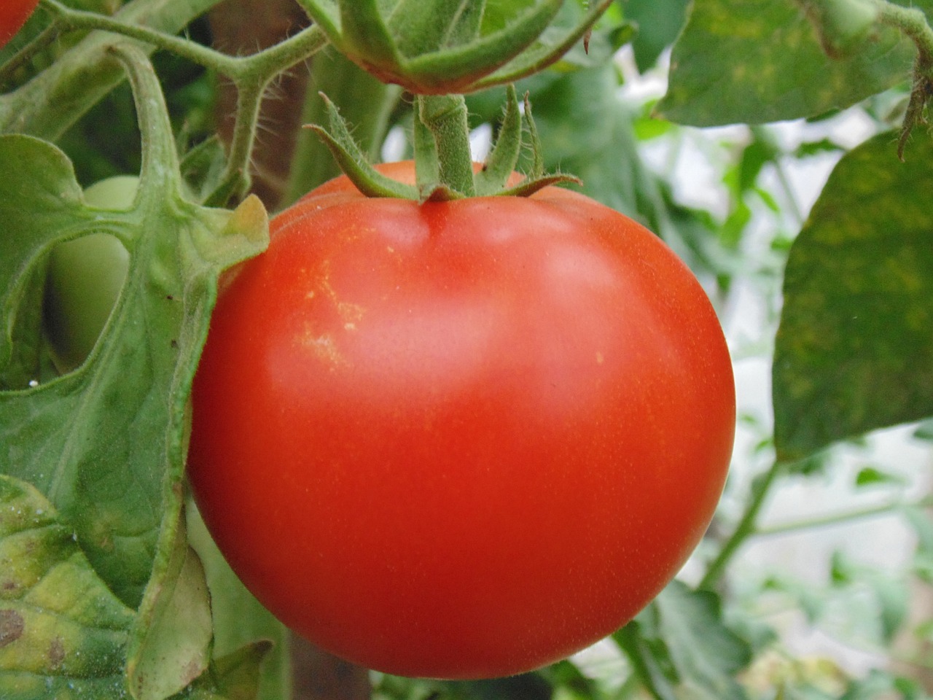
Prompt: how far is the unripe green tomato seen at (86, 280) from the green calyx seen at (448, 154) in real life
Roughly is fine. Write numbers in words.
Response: Sixty-six millimetres.

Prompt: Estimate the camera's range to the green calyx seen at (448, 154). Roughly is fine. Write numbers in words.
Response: Two hundred twenty-four millimetres.

